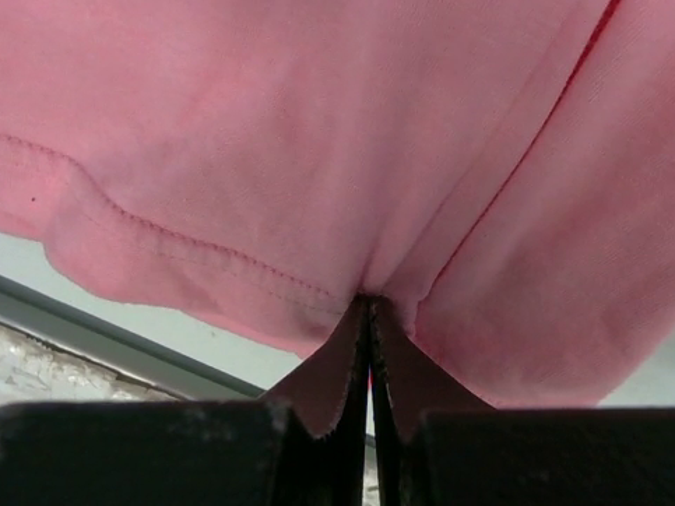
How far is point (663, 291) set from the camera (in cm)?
11.6

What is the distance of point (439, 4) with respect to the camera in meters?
0.095

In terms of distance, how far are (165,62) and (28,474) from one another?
10.3 cm

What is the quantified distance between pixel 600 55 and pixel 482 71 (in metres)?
0.021

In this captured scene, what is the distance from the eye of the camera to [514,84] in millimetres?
103

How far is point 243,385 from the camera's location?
0.193 m

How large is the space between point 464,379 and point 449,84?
78mm

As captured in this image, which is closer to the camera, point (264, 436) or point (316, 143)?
point (264, 436)

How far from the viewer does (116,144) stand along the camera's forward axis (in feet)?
0.437

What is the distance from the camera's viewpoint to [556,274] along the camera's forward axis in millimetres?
122

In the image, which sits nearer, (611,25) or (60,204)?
(611,25)

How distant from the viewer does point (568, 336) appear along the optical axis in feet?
0.423

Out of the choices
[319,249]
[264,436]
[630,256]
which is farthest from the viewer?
[319,249]

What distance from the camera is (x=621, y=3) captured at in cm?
8.9

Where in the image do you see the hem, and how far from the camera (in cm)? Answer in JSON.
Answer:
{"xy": [129, 228], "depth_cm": 14.3}

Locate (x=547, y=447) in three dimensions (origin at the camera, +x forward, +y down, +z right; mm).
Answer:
(31, 11, 12)

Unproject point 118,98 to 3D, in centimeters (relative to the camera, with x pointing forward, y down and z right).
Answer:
(12.6, -3.5, -5.0)

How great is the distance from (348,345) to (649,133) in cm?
7.1
